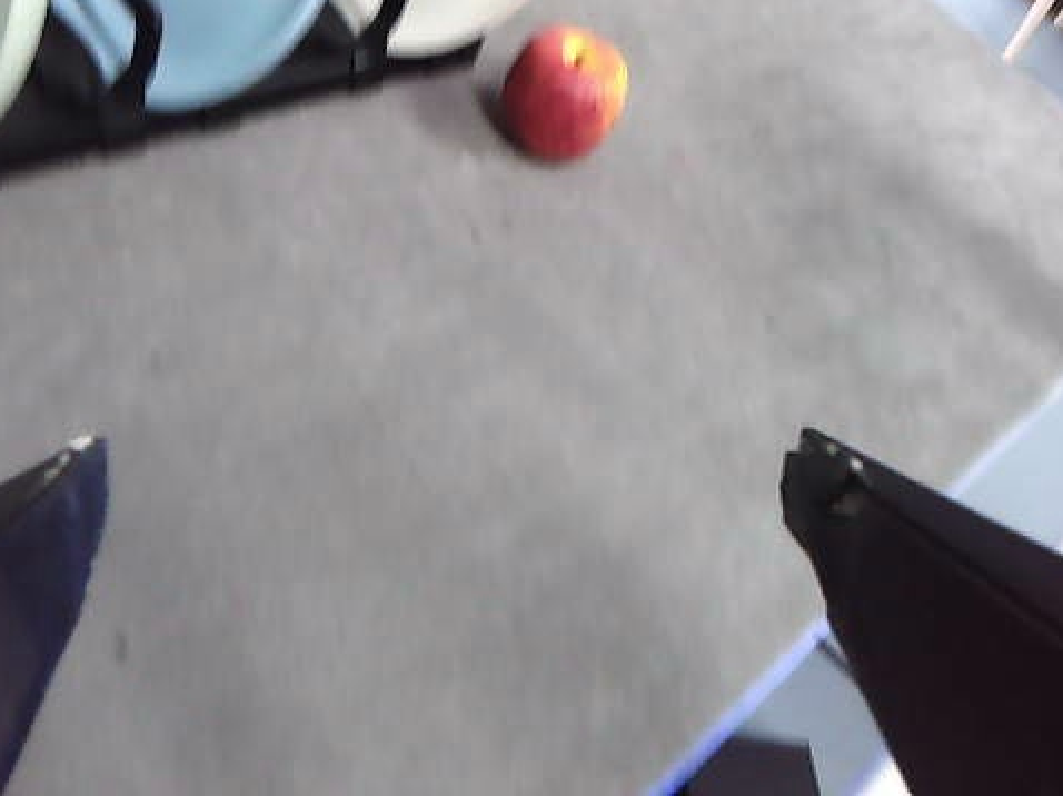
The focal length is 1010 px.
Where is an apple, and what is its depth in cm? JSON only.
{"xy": [565, 85], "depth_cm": 56.9}
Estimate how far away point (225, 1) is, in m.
0.470
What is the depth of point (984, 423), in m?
0.582
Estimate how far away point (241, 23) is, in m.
0.459
